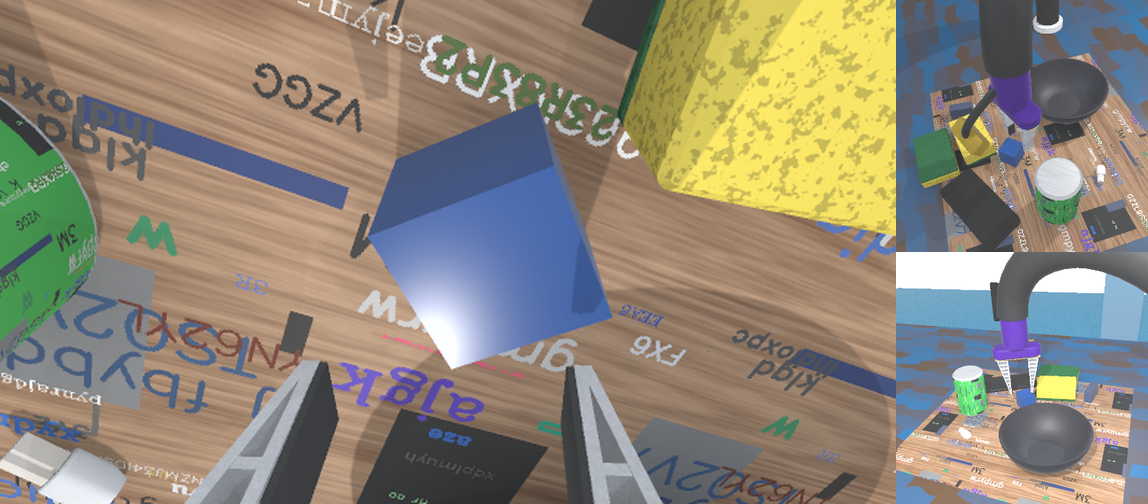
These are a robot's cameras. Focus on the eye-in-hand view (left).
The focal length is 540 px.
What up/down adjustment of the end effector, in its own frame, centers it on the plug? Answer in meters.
down: 0.078 m
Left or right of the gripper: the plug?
left
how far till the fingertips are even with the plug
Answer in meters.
about 0.038 m
